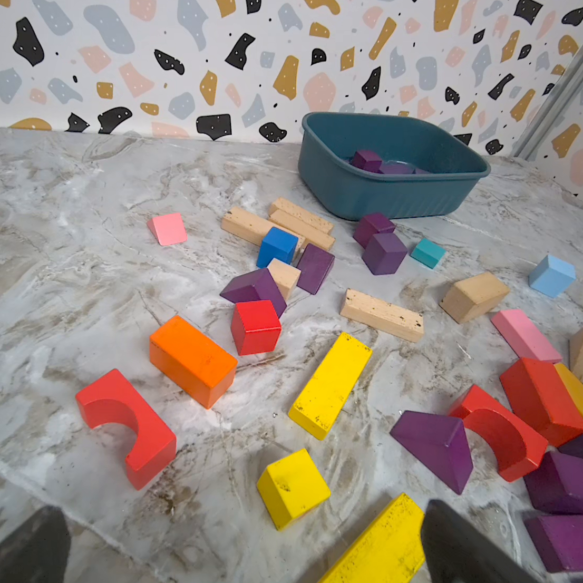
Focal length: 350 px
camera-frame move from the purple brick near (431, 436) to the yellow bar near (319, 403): 7 cm to the left, 2 cm up and 1 cm forward
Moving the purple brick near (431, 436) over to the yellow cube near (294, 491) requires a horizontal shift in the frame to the left.
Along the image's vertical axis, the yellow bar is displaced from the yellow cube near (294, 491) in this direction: up.
